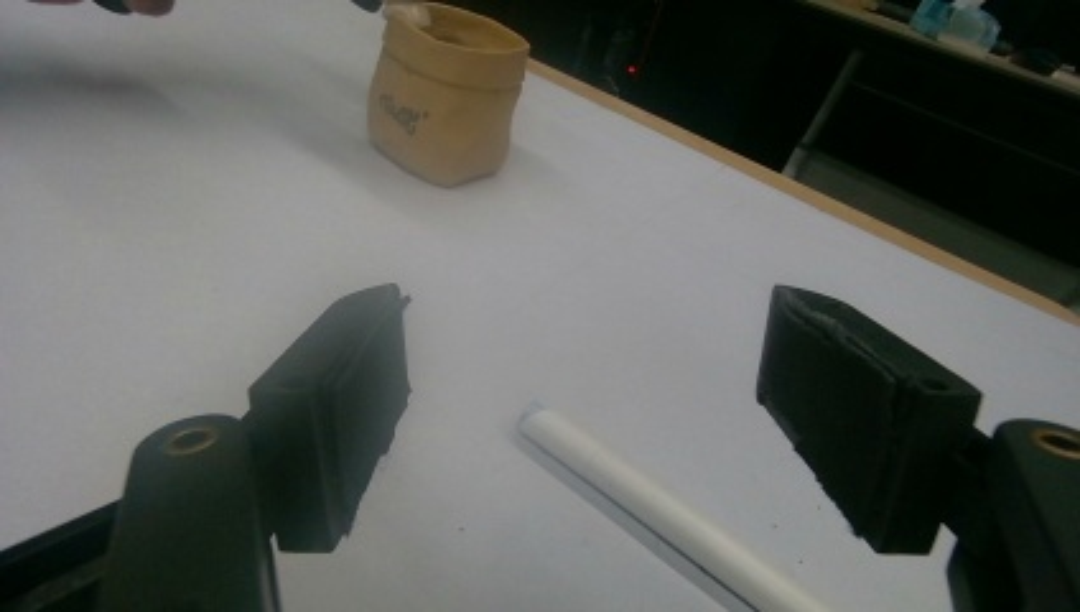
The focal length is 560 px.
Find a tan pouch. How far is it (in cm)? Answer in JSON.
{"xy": [447, 77], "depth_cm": 27.3}
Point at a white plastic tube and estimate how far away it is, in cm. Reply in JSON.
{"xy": [666, 516], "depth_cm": 17.5}
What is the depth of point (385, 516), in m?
0.159
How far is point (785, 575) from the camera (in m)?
0.177
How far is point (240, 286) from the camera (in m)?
0.215
